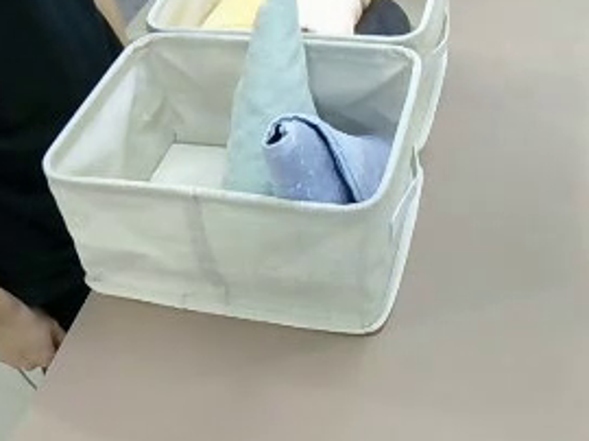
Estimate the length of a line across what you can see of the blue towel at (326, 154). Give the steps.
Physical size ≈ 5.6 cm
Edges: (322, 202), (329, 126)
Apparent size = √((329 − 322)² + (202 − 126)²) = 76 px
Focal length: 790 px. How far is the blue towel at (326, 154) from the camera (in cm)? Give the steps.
Depth = focal length × physical size ÷ apparent size = 790 × 5.6 ÷ 76 = 58.2 cm
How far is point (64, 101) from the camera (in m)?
0.81
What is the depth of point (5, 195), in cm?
81.1
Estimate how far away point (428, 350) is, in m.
0.63
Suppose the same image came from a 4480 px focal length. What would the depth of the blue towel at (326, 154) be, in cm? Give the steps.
Depth = focal length × physical size ÷ apparent size = 4480 × 5.6 ÷ 76 = 330.1 cm
